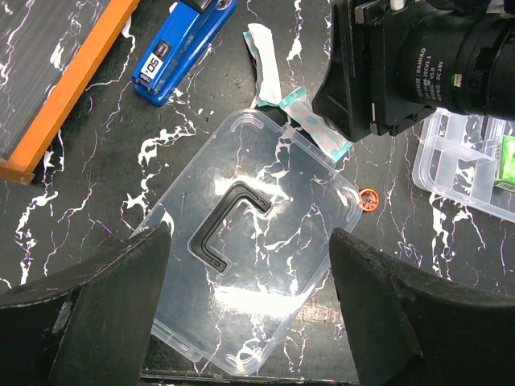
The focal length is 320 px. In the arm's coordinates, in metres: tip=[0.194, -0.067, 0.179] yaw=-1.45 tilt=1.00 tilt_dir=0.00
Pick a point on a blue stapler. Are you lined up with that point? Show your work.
Blue stapler: pixel (194, 23)
Going straight down, the gripper lands at: (219, 234)
Gap right in the image ≈ -0.030 m
Gap up in the image ≈ 0.188 m
Image right, in the arm's axes = (cos(yaw), sin(yaw)) = (cos(-1.45), sin(-1.45)) = (0.121, -0.993)
Image up, in the arm's axes = (-sin(yaw), cos(yaw)) = (0.993, 0.121)
Move = gap right × image right + gap up × image up = -0.030 × (0.121, -0.993) + 0.188 × (0.993, 0.121) = (0.183, 0.053) m
Goal = tip + move = (0.194, -0.067) + (0.183, 0.053) = (0.377, -0.014) m
Distance to move = √(0.183² + 0.053²) = 0.191 m
Lined up (within 0.02 m)? 0.191 ≥ 0.02, so no
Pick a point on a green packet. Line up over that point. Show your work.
Green packet: pixel (504, 154)
Going straight down, the gripper lands at: (219, 234)
Gap right in the image ≈ 0.319 m
Gap up in the image ≈ 0.089 m
Image right, in the arm's axes = (cos(yaw), sin(yaw)) = (cos(-1.45), sin(-1.45)) = (0.121, -0.993)
Image up, in the arm's axes = (-sin(yaw), cos(yaw)) = (0.993, 0.121)
Move = gap right × image right + gap up × image up = 0.319 × (0.121, -0.993) + 0.089 × (0.993, 0.121) = (0.127, -0.306) m
Goal = tip + move = (0.194, -0.067) + (0.127, -0.306) = (0.321, -0.373) m
Distance to move = √(0.127² + (-0.306)²) = 0.331 m
Lined up already (within 0.02 m)? 0.331 ≥ 0.02, so no
